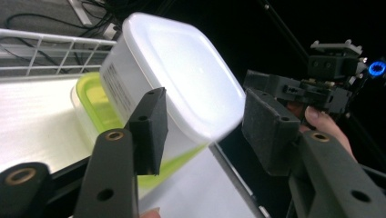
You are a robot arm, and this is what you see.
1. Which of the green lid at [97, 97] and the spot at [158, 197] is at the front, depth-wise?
The green lid at [97, 97]
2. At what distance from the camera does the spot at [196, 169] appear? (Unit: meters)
0.561 meters
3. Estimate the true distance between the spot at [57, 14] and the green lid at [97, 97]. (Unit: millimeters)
1632 millimeters
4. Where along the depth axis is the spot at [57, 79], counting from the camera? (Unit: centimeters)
20.4 centimeters
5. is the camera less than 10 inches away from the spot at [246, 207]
No
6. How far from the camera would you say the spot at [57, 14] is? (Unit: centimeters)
138.9 centimeters
